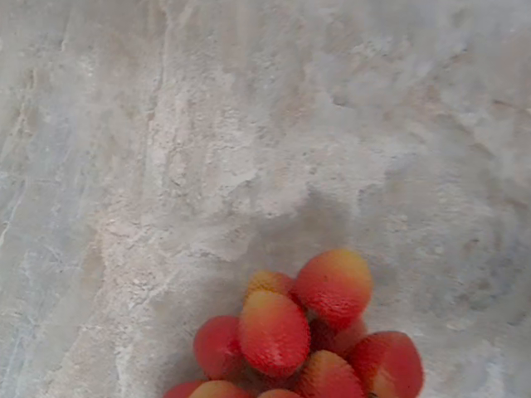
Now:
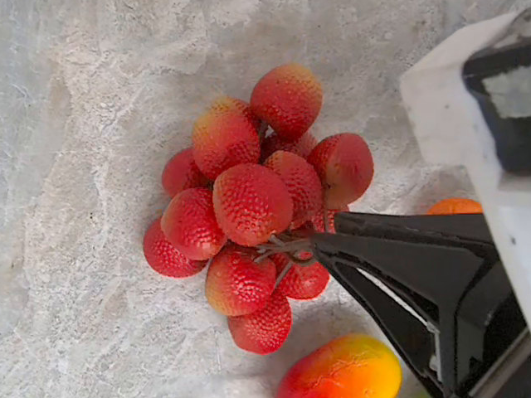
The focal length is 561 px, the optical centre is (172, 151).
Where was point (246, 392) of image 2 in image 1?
out of view
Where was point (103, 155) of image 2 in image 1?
[127, 337]
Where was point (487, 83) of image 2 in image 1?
moved
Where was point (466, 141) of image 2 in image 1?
moved
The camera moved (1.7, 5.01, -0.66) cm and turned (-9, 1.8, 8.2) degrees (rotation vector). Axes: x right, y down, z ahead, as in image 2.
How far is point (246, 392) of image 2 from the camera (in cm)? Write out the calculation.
Same point in image 1: out of view, so can't triangulate
Depth ~ 34.2 cm
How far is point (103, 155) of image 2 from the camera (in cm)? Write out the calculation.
Same point in image 1: (127, 337)
Lens distortion: small, but non-square pixels can throw off triangulation
Depth ~ 34.4 cm
